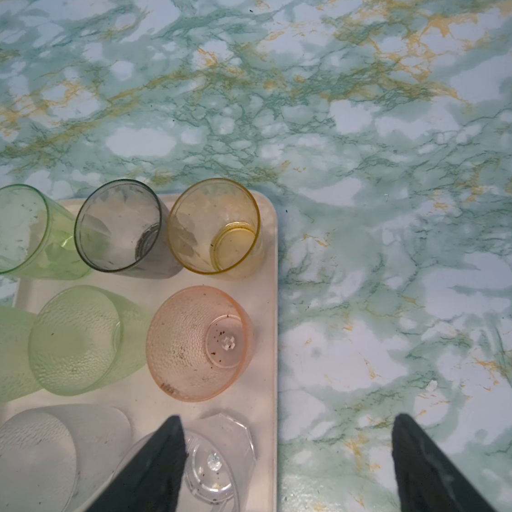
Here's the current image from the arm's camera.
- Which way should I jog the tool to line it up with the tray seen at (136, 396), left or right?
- The answer is left.
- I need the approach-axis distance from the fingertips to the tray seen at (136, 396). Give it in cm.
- About 14.0 centimetres.
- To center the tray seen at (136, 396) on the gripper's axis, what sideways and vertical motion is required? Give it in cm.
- Shift 13.8 centimetres to the left and 15.1 centimetres down.
